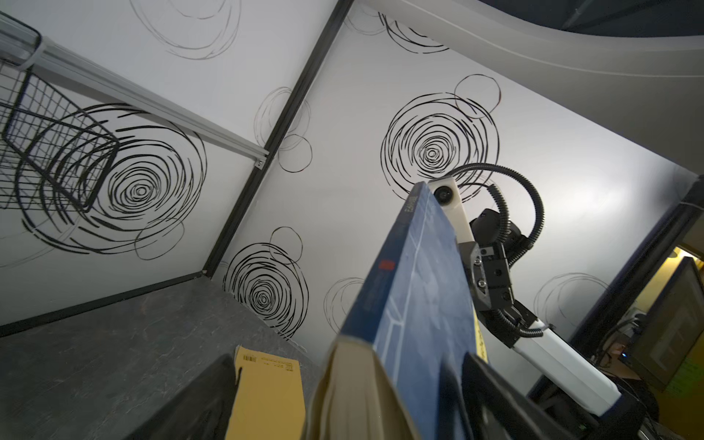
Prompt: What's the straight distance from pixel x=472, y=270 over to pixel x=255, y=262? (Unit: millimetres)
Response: 750 mm

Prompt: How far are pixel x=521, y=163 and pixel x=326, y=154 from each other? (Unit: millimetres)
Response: 558 mm

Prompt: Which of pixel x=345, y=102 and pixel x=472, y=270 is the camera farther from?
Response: pixel x=345, y=102

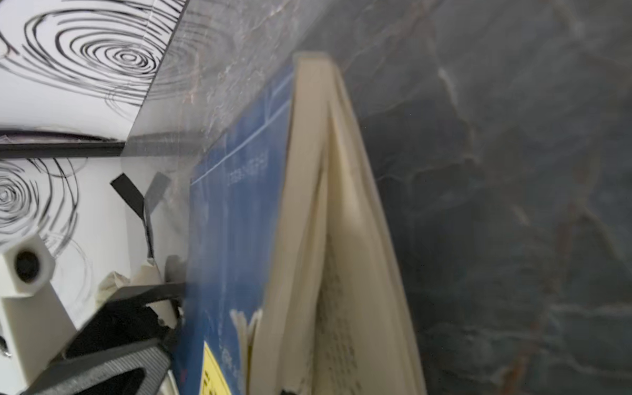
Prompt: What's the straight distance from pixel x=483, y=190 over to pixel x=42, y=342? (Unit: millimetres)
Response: 259 mm

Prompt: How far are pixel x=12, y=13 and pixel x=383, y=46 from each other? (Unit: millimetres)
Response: 404 mm

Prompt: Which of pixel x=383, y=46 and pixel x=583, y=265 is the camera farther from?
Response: pixel x=383, y=46

